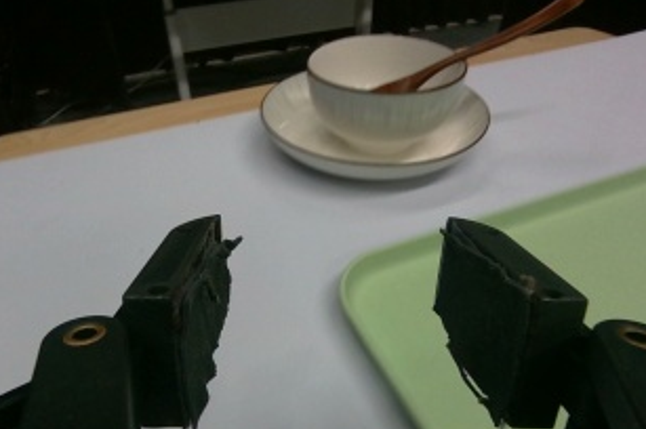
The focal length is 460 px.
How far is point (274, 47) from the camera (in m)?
2.28
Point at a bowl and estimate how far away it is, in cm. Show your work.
Position in the image: (381, 123)
Opposite edges: (310, 94), (463, 94)
Apparent size = 463 - 310 = 153 px
Real size ≈ 10.7 cm
Distance = focal length × real size / apparent size = 460 × 10.7 / 153 = 32.2 cm
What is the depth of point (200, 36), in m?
1.69
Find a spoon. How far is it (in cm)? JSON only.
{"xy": [421, 74], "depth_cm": 33.8}
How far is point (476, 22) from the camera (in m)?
2.55
